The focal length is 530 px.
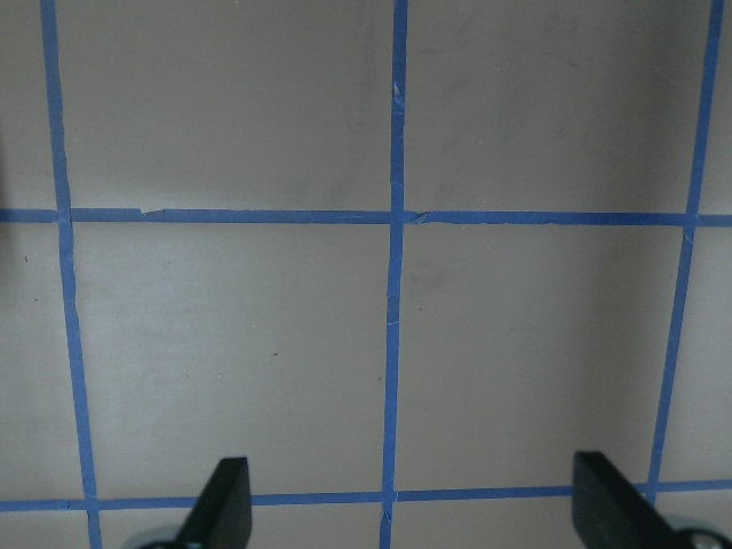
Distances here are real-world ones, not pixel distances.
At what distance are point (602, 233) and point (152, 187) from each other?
359mm

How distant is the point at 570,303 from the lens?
44.7cm

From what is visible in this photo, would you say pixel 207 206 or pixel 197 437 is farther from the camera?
pixel 197 437

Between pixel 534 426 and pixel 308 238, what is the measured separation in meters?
0.26

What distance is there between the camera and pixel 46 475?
0.44 metres

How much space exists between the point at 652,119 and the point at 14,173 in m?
0.49

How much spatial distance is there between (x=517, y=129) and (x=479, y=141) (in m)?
0.03

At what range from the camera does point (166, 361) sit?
0.43 metres

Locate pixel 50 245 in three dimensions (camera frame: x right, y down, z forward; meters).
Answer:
(-0.243, -0.022, 0.407)

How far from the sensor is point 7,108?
38.4cm

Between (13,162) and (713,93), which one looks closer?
(13,162)

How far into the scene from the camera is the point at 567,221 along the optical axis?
1.419ft

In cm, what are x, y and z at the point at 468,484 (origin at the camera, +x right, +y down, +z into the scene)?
(8.9, 18.7, 47.5)

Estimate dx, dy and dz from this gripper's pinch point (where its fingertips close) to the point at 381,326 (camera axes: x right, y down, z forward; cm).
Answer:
(-0.1, -1.5, 28.0)

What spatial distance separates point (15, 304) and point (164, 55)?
22.5cm

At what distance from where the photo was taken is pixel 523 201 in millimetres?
427

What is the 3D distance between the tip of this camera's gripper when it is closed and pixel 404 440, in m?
0.32

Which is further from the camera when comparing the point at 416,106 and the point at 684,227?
the point at 684,227

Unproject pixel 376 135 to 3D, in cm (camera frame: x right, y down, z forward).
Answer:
(0.6, -10.7, 40.9)

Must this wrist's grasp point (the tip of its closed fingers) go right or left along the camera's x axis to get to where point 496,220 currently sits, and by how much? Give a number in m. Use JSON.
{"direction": "right", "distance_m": 0.092}

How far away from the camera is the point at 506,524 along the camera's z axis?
48.6cm

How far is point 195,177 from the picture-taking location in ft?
1.33

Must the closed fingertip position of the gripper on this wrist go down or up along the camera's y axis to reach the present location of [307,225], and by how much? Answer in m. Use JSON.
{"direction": "up", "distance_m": 0.096}

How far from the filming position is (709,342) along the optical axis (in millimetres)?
463

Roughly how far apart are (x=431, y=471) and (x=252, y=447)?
0.16 meters
